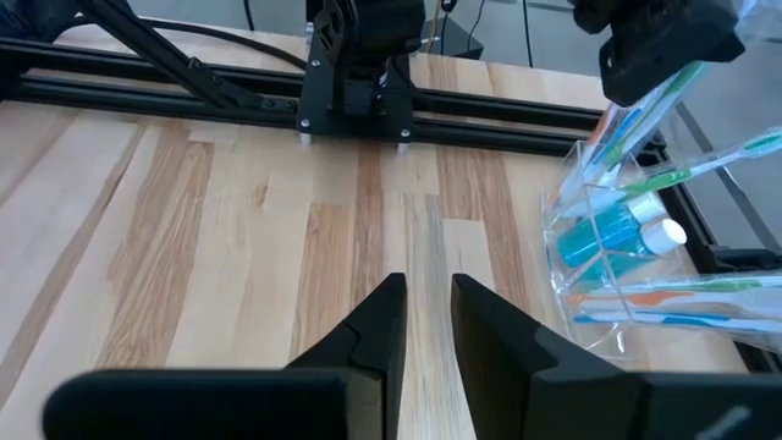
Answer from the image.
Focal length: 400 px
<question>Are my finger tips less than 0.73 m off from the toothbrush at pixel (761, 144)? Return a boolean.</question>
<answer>true</answer>
